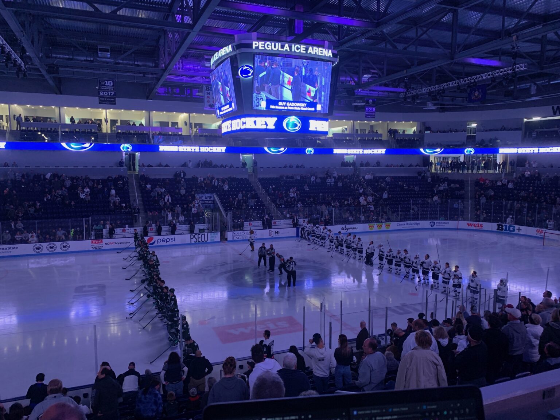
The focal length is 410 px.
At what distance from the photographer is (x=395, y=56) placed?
20.3 meters

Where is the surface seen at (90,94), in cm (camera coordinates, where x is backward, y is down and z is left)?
(-3128, -882, 1446)

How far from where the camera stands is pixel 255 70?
13.8 meters

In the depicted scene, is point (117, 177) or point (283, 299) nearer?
point (283, 299)

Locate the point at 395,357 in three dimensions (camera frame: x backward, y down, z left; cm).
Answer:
(-672, 241, -189)

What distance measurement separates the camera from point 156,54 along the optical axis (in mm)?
24453

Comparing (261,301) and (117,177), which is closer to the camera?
(261,301)

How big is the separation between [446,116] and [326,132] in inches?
1167

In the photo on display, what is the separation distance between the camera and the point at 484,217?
103ft

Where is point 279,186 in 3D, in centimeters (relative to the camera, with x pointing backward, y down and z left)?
(-3419, -196, 2)

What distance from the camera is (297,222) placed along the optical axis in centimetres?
2978

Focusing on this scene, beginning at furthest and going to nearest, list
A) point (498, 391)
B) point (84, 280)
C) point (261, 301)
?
point (84, 280)
point (261, 301)
point (498, 391)

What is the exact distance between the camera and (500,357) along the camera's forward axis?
5395 millimetres

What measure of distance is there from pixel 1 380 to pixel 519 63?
95.1 feet

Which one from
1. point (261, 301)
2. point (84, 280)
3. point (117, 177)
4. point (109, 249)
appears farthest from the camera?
point (117, 177)

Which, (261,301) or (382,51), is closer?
(261,301)

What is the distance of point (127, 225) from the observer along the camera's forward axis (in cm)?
2497

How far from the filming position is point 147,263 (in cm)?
1522

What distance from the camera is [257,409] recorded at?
1120mm

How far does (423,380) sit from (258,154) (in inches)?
1413

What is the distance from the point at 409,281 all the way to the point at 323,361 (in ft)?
37.8

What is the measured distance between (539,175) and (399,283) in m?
24.4

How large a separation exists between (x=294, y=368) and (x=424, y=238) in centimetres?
2483
